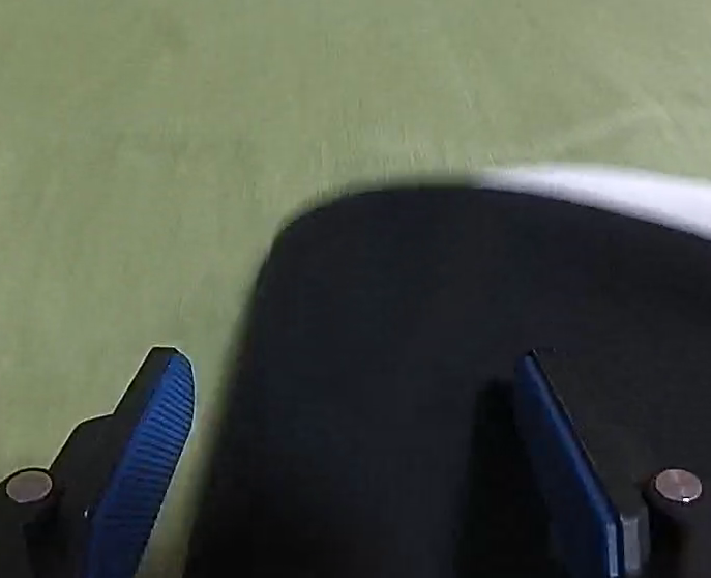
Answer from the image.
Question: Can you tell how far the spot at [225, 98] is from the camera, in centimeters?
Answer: 21.8 cm.

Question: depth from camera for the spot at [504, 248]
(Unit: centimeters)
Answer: 18.0 cm.

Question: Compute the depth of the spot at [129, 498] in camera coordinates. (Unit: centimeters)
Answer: 8.6 cm.

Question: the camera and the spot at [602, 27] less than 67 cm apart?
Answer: Yes.

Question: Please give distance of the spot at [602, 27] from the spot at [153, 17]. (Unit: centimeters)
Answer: 23.0 cm.

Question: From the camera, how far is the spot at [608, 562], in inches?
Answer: 2.8 in.

